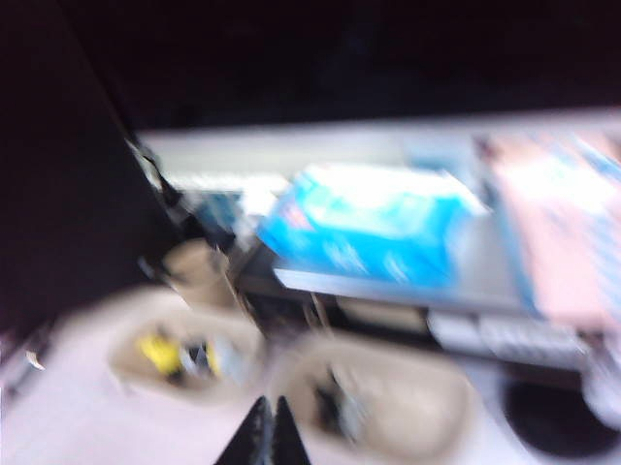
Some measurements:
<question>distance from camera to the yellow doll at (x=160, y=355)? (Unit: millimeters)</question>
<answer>529 millimeters</answer>
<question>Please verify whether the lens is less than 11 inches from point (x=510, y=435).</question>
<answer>no</answer>
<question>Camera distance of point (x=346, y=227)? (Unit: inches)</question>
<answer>16.7 inches</answer>
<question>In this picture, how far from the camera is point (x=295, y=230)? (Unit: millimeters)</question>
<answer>447 millimeters</answer>
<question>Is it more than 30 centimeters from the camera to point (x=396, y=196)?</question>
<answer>yes</answer>
